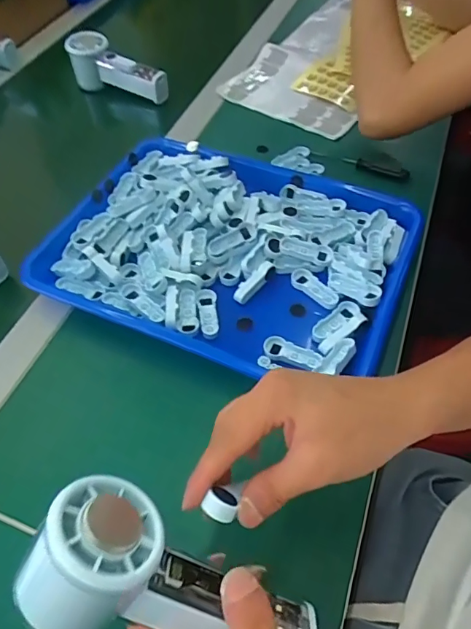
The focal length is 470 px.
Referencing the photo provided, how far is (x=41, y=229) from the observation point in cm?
114.2

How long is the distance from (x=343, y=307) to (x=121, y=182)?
0.270 metres

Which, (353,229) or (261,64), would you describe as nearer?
(353,229)

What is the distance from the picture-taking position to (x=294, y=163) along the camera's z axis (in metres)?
0.539

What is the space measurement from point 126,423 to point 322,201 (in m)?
0.289

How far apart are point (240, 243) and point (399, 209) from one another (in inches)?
6.52

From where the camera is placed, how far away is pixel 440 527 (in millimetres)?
379

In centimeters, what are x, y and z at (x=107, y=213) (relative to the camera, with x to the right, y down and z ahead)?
(-12.9, -10.2, 47.0)

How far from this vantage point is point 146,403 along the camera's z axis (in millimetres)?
404

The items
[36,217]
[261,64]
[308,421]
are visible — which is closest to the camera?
[308,421]

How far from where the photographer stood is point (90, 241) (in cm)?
45.1

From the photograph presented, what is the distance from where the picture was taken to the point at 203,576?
24.8 cm

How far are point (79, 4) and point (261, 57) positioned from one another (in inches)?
14.24

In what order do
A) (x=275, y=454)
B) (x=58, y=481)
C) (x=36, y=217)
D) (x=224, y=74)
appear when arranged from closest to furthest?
(x=275, y=454) → (x=58, y=481) → (x=224, y=74) → (x=36, y=217)

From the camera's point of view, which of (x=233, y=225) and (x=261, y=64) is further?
(x=261, y=64)

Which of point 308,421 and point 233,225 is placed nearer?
point 308,421

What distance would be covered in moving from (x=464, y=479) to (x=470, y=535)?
3.25 inches

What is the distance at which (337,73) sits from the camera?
2.042 ft

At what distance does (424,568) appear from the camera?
35.8 centimetres

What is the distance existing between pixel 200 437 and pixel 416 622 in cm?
20.6

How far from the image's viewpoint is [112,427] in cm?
39.2

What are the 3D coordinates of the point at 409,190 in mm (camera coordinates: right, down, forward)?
(195, -139, 521)

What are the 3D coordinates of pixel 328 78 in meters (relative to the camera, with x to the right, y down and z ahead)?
(0.122, -0.311, 0.613)
